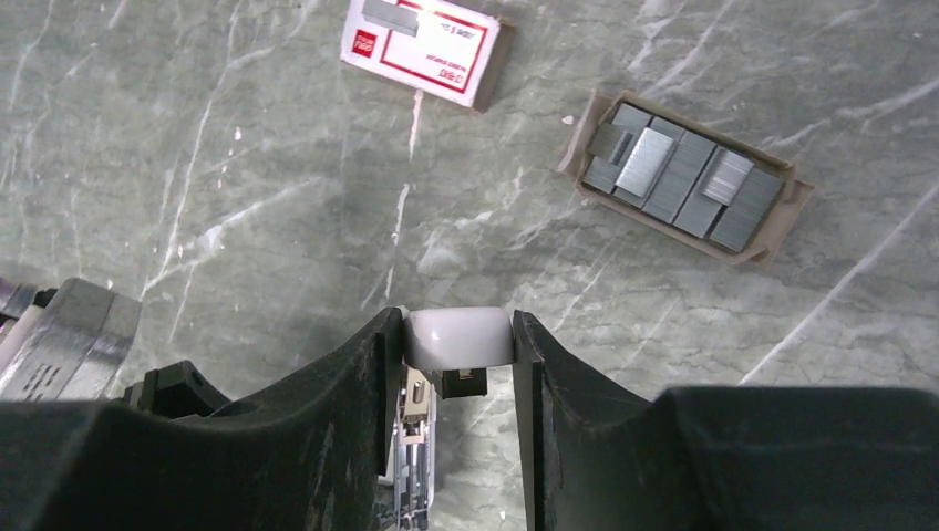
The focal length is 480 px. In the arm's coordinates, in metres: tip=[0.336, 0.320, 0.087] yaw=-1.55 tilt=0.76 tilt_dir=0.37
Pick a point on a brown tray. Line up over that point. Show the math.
Brown tray: pixel (761, 251)
Going straight down, the gripper lands at: (459, 323)
Offset right in the image ~ 0.098 m
Offset up in the image ~ 0.016 m
Image right, in the arm's axes = (cos(yaw), sin(yaw)) = (cos(-1.55), sin(-1.55)) = (0.021, -1.000)
Image up, in the arm's axes = (-sin(yaw), cos(yaw)) = (1.000, 0.021)
Move = offset right * image right + offset up * image up = 0.098 * (0.021, -1.000) + 0.016 * (1.000, 0.021) = (0.018, -0.098) m
Target = tip + move = (0.336, 0.320) + (0.018, -0.098) = (0.354, 0.222) m
Distance to move = sqrt(0.018**2 + (-0.098)**2) = 0.100 m
Lined up before moving (within 0.02 m)? 0.100 >= 0.02, so no
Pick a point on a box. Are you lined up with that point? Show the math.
Box: pixel (432, 44)
Going straight down, the gripper lands at: (459, 323)
Offset right in the image ~ -0.033 m
Offset up in the image ~ 0.099 m
Image right, in the arm's axes = (cos(yaw), sin(yaw)) = (cos(-1.55), sin(-1.55)) = (0.021, -1.000)
Image up, in the arm's axes = (-sin(yaw), cos(yaw)) = (1.000, 0.021)
Move = offset right * image right + offset up * image up = -0.033 * (0.021, -1.000) + 0.099 * (1.000, 0.021) = (0.098, 0.035) m
Target = tip + move = (0.336, 0.320) + (0.098, 0.035) = (0.434, 0.355) m
Distance to move = sqrt(0.098**2 + 0.035**2) = 0.104 m
Lined up (within 0.02 m)? 0.104 >= 0.02, so no
